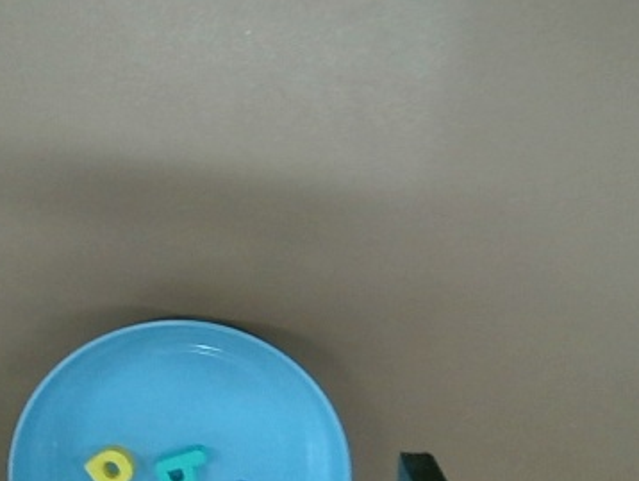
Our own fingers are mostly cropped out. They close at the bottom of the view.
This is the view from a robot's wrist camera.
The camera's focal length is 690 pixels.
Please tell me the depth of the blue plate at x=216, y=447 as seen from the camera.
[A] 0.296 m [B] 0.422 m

B

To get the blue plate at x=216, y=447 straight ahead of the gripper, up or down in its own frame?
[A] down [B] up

A

